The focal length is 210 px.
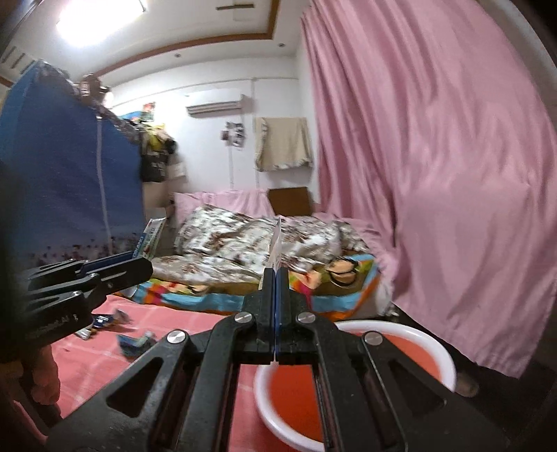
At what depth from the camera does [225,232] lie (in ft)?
4.567

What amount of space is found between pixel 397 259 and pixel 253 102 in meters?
2.919

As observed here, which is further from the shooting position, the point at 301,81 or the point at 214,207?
the point at 301,81

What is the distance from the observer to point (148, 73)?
100.50 inches

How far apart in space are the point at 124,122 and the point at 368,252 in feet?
7.138

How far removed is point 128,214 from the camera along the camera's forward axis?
1517mm

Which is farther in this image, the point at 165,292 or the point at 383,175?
the point at 383,175

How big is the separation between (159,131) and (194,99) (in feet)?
2.214

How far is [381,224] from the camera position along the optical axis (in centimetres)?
108.1

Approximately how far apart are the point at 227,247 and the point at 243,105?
234.6 centimetres

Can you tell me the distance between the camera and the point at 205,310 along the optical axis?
0.683 meters

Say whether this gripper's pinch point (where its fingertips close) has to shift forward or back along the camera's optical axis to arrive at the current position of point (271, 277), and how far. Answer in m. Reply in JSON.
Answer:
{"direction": "back", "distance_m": 0.019}

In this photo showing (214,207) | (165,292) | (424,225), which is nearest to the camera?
(424,225)

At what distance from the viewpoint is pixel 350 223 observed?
128.6 cm

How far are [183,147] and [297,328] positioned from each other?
307.9 centimetres

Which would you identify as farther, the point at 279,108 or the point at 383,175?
the point at 279,108

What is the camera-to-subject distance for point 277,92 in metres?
2.791

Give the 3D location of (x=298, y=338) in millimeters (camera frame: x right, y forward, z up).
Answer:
(9, 73, -45)

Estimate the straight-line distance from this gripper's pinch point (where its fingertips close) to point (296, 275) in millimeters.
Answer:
672

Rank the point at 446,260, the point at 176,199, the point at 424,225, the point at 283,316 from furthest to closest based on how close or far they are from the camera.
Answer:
the point at 176,199 > the point at 424,225 > the point at 446,260 > the point at 283,316

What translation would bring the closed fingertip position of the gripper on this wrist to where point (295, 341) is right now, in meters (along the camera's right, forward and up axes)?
(0.007, -0.058, -0.009)

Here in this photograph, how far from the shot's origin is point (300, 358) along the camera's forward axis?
6.7 cm

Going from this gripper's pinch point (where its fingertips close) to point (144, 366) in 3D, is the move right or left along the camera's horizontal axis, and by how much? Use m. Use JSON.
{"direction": "left", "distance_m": 0.043}

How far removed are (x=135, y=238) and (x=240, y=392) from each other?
1.843m

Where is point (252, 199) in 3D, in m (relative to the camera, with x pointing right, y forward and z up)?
(-0.277, 2.686, 0.279)

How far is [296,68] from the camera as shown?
2.807 meters

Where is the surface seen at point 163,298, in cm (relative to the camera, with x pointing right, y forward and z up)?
(-41.6, 68.9, -29.1)
